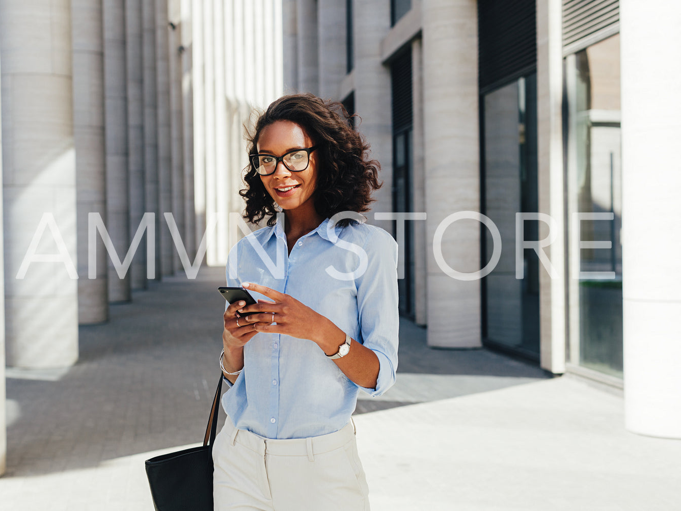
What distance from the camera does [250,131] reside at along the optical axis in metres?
2.45

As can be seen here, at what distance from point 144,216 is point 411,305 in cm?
1464

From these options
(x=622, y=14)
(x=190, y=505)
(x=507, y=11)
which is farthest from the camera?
(x=507, y=11)

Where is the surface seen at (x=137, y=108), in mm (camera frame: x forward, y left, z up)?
(26882, 7459, 5383)

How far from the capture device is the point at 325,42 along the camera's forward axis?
23.2m

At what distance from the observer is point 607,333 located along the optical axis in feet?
28.5

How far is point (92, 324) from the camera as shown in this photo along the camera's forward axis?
16233 mm

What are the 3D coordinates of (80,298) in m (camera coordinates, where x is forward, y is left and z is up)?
(16.12, 5.73, -0.95)

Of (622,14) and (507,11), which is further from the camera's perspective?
(507,11)

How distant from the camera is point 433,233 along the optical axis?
12089 millimetres

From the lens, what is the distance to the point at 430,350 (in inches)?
479

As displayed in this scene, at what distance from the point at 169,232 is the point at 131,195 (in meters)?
9.97

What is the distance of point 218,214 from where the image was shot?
4922 cm

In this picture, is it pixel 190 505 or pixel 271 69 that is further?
pixel 271 69

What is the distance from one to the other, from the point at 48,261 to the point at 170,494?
9.67 metres

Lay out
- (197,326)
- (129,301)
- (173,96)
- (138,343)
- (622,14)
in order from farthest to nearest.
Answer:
(173,96) → (129,301) → (197,326) → (138,343) → (622,14)

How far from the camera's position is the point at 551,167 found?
9512mm

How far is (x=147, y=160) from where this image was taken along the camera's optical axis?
31.9 m

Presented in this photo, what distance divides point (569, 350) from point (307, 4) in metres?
21.3

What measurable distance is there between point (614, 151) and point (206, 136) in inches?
1706

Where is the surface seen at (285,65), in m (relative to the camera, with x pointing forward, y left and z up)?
(31.13, 2.33, 8.04)

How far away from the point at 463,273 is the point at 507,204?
1.35 m

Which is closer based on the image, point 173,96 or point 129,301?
point 129,301
